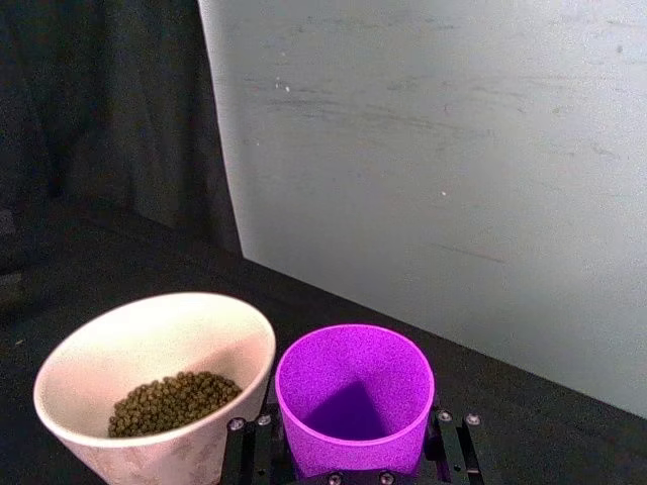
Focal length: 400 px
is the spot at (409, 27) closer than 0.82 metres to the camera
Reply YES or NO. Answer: YES
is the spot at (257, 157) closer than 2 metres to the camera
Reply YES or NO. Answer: YES
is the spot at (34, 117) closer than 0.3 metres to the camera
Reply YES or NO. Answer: NO
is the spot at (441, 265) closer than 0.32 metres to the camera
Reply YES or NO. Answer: NO
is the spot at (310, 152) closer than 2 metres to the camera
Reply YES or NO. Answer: YES
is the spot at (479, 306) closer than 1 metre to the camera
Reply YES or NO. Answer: YES
